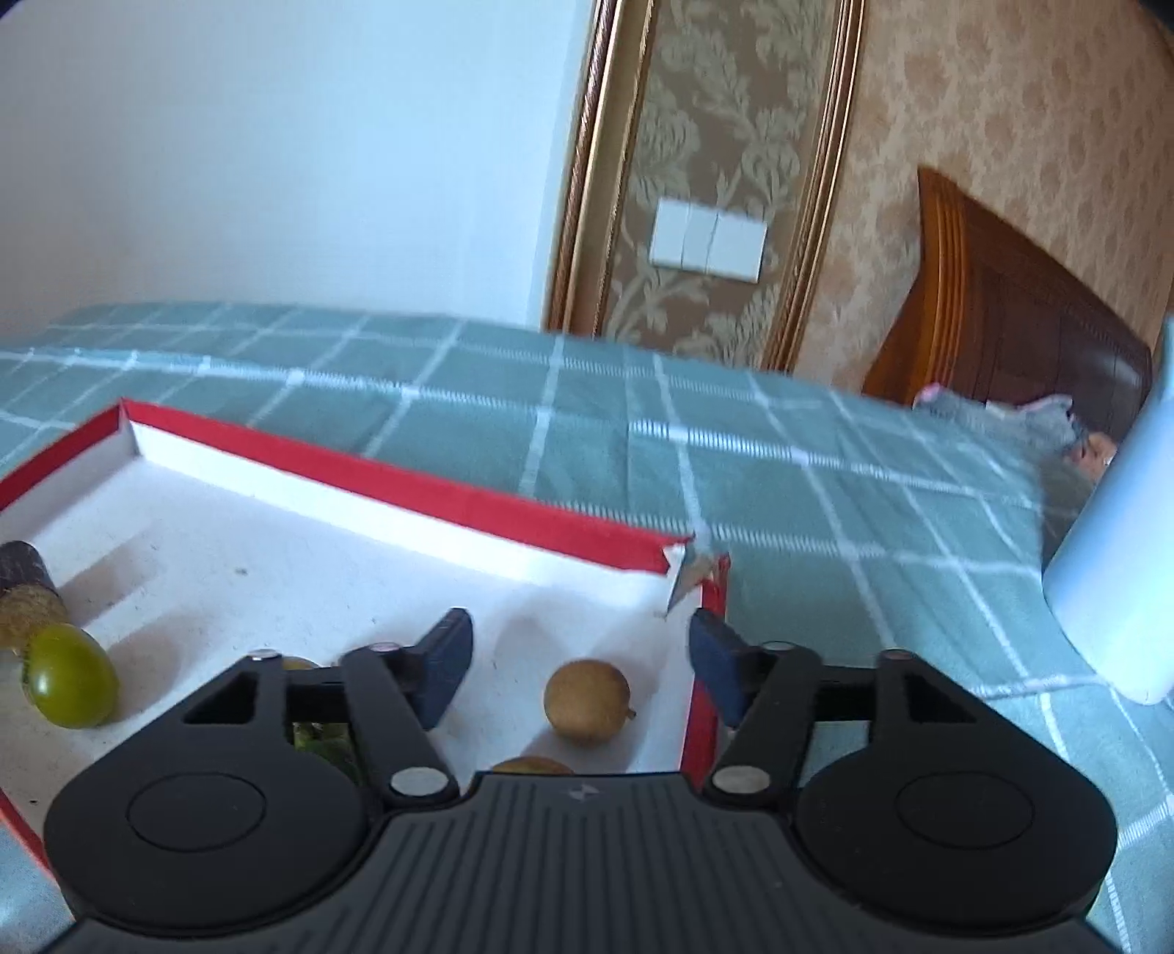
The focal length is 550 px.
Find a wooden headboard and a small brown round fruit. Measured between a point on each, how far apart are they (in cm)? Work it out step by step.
Wooden headboard: pixel (1013, 323), depth ≈ 83.0 cm
Small brown round fruit: pixel (588, 701), depth ≈ 15.1 cm
Difference across the image ≈ 97.1 cm
Depth difference = 83.0 - 15.1 = 67.9 cm
Total distance = sqrt(difference across the image^2 + depth difference^2) = sqrt(97.1^2 + 67.9^2) = 118.5 cm
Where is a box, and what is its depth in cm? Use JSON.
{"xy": [514, 511], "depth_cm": 20.4}
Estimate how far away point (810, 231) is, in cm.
70.4
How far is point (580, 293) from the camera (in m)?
0.678
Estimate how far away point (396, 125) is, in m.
0.576
